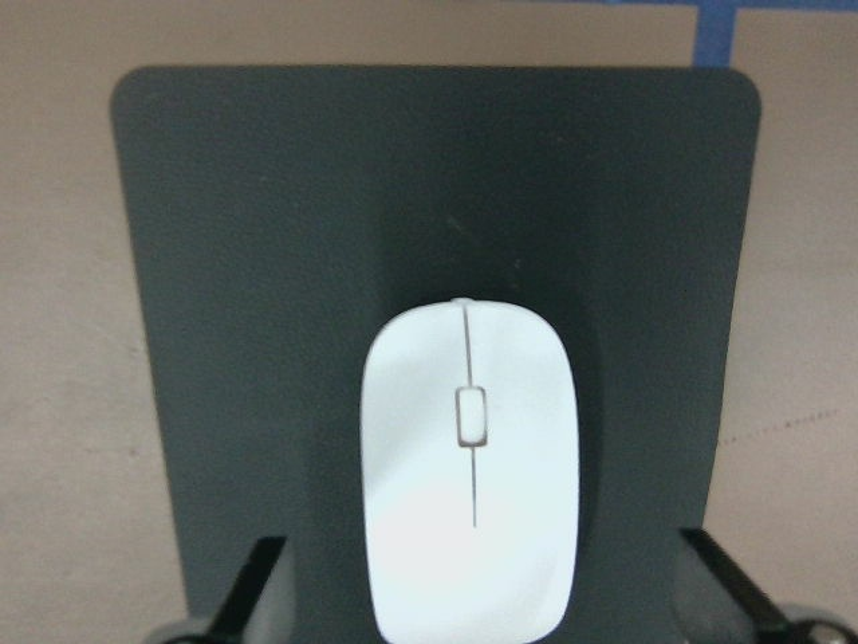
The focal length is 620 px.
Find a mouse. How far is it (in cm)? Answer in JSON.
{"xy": [469, 401], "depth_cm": 16.0}
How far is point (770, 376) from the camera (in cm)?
18.6
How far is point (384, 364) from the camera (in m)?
0.160
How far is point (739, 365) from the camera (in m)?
0.184
